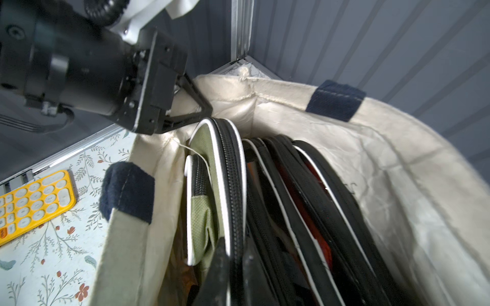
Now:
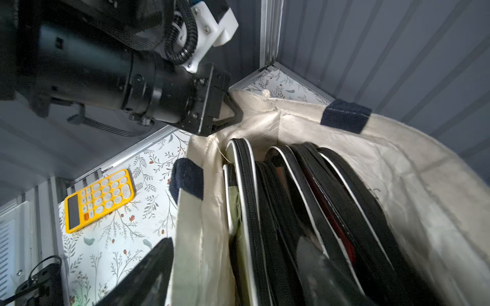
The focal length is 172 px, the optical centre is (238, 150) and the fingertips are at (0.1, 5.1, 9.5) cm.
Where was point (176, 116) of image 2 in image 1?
[107, 105]
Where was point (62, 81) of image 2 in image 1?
out of view
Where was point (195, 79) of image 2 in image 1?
[135, 52]
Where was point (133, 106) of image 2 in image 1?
[17, 82]
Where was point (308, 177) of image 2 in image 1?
[282, 172]
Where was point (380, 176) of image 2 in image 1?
[360, 170]
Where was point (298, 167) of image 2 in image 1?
[271, 161]
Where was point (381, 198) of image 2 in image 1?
[358, 194]
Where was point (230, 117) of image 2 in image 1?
[195, 112]
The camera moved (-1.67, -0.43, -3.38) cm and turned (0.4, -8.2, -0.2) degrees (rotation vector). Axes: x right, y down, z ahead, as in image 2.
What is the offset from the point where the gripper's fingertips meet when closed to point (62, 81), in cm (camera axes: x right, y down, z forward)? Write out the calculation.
In image 1: out of view, so can't triangulate
Depth by eye ≈ 10.4 cm
Right of the camera ≈ -10.6 cm
Down from the camera ≈ -3.9 cm
From the fingertips = (right, down, depth) - fingertips = (-10.6, -3.9, 10.4) - (0.1, 5.1, 9.5) = (-10.7, -9.0, 0.9) cm
Between the fingers? no
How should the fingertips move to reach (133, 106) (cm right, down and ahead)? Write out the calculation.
In image 1: (17, 82)
Lens distortion: small
With the camera's turn undone = (17, 82) rotated by (-0.4, 8.2, 0.2) degrees = (73, 93)
Shift in x = 73 - 133 = -60 px
Pixels from centre = 73 - 238 = -165 px
Depth = (focal length × move right - pixels from centre × move ahead) / shift = (172 × (-1.67) - (-165) × (-3.38)) / (-60) = (-287.24 - 557.7) / (-60) = -844.94 / (-60) = 14.1 cm
Right of the camera ≈ -8.5 cm
Down from the camera ≈ -3.3 cm
From the fingertips = (right, down, depth) - fingertips = (-8.5, -3.3, 14.1) - (0.1, 5.1, 9.5) = (-8.6, -8.4, 4.6) cm
Between the fingers? no
